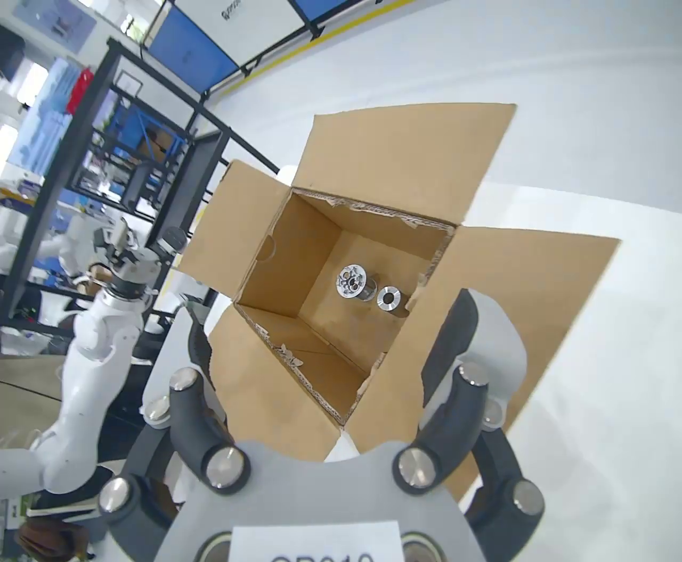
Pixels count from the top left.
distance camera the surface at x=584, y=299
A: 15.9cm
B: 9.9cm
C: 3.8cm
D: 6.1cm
A
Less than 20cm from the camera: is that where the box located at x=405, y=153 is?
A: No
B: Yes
A
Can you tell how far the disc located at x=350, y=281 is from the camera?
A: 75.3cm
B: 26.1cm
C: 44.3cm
C
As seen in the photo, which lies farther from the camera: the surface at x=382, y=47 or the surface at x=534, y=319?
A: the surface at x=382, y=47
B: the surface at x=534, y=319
A
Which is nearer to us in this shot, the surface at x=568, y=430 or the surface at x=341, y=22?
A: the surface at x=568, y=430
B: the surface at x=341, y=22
A
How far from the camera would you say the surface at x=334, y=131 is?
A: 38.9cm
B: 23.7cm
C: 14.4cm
A
